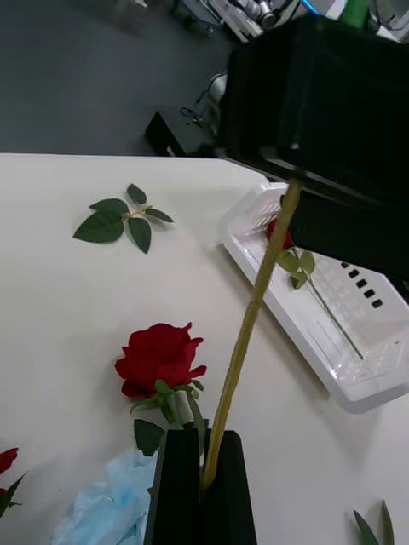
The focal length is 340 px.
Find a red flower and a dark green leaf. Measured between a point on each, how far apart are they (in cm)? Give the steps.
Red flower: pixel (170, 354), depth ≈ 31.3 cm
Dark green leaf: pixel (141, 232), depth ≈ 47.0 cm
Offset in the image plane ≈ 14.6 cm
Depth offset = 47.0 - 31.3 = 15.7 cm
Straight-line distance = √(offset in the image plane² + depth offset²) = √(14.6² + 15.7²) = 21.4 cm
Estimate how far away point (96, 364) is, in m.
0.33
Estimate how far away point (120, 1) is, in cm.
339.3
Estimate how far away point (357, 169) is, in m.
0.07
